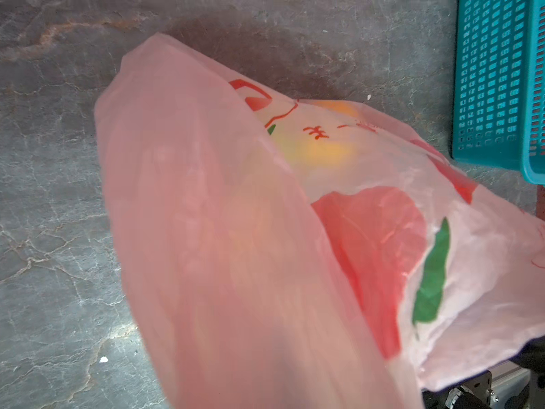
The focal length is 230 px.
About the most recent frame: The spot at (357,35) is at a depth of 30.7 cm.
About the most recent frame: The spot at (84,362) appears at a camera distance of 22.1 cm.
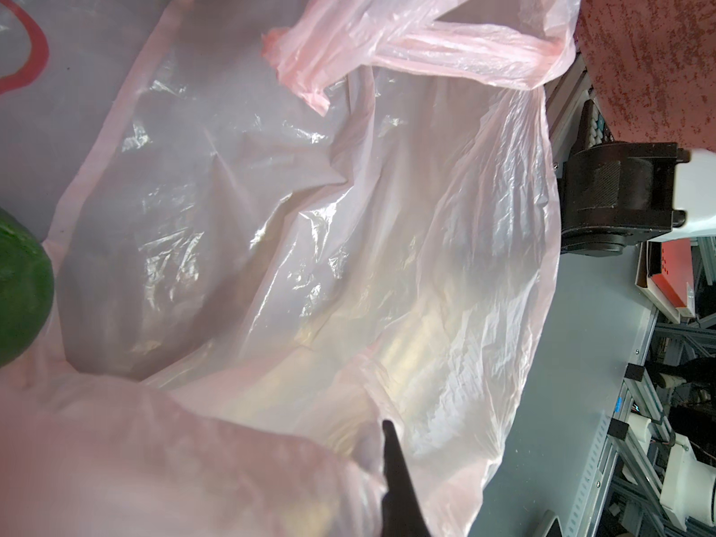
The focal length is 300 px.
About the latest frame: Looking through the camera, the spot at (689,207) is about 21.2 cm away.
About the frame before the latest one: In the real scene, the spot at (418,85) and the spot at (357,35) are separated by 12.3 cm, point to point.
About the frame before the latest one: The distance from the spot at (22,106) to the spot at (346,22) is 35.9 cm.
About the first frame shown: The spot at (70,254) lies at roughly 21.2 cm from the camera.
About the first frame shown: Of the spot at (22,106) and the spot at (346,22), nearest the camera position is the spot at (22,106).
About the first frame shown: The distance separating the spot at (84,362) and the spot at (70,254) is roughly 9.9 cm.
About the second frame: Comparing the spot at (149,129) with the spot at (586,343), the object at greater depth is the spot at (586,343).
